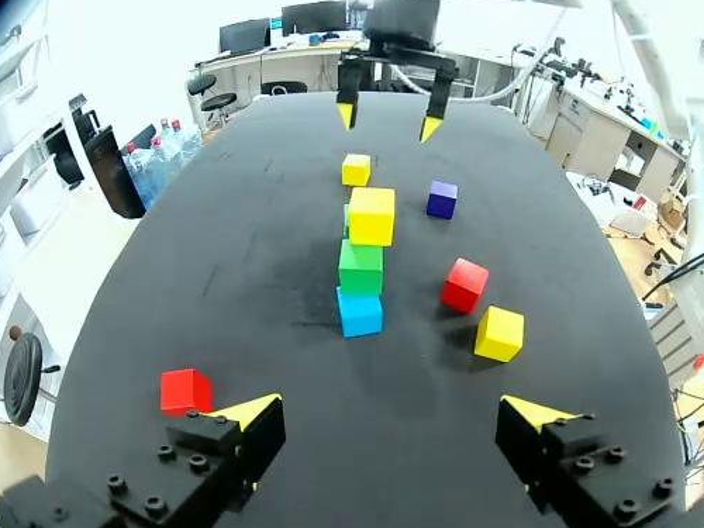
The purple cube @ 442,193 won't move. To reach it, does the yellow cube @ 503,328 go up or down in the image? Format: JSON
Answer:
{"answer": "up"}
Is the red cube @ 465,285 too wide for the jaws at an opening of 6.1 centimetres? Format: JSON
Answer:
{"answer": false}
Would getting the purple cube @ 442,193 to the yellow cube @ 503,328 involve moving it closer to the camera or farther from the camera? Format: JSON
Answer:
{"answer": "closer"}
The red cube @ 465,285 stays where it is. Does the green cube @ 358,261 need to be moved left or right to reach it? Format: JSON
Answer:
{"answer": "right"}
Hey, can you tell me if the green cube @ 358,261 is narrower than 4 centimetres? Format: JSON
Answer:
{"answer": true}
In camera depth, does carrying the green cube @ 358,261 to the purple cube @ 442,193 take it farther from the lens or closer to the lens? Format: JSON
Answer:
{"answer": "farther"}
